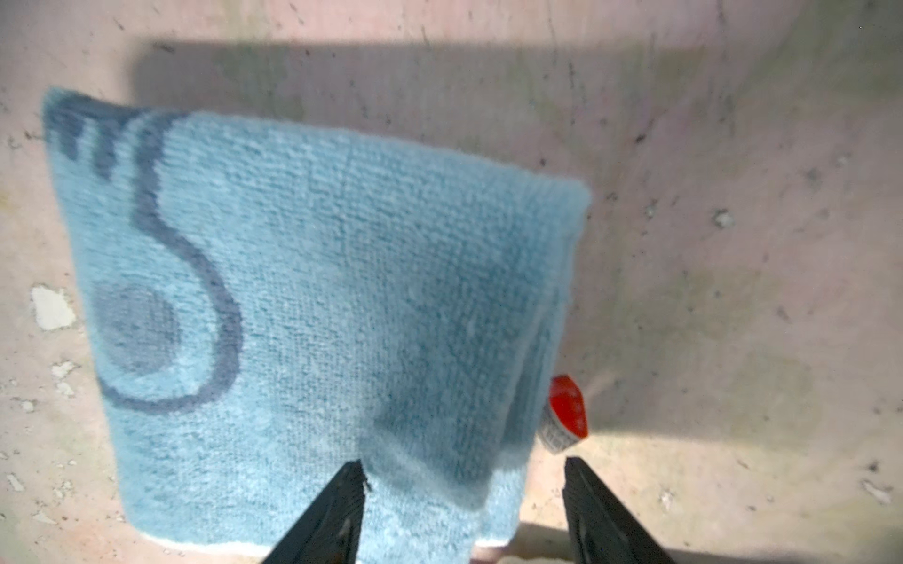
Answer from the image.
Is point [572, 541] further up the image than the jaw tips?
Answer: No
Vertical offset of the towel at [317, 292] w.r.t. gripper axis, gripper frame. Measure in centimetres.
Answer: Up: 5.0 centimeters
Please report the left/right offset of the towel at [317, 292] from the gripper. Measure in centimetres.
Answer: Left: 3.7 centimeters
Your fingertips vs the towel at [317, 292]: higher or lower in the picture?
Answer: Lower
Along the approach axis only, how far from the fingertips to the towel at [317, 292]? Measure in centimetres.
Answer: 1.2 centimeters
